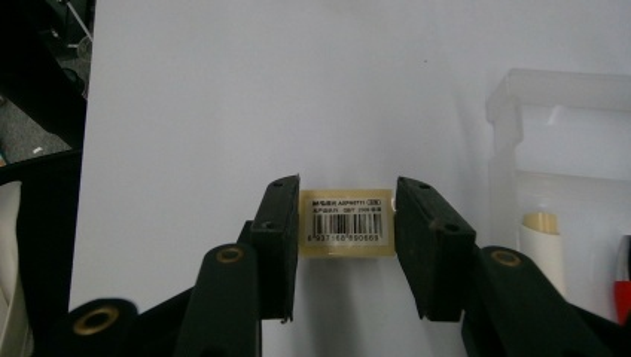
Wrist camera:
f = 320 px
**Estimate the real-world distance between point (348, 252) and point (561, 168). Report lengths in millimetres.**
Roughly 103 millimetres.

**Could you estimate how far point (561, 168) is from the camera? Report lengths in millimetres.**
About 129 millimetres from the camera.

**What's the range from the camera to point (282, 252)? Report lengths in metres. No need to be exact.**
Point (282, 252) sits about 0.07 metres away.

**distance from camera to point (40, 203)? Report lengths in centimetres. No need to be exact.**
25 centimetres from the camera.

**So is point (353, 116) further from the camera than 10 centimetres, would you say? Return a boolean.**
true

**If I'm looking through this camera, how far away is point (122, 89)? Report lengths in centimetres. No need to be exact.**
Maybe 15 centimetres.

